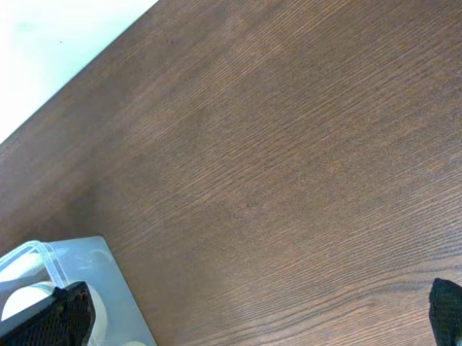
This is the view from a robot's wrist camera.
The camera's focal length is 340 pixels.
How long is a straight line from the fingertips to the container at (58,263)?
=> 343 mm
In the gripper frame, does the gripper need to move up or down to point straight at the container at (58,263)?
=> down
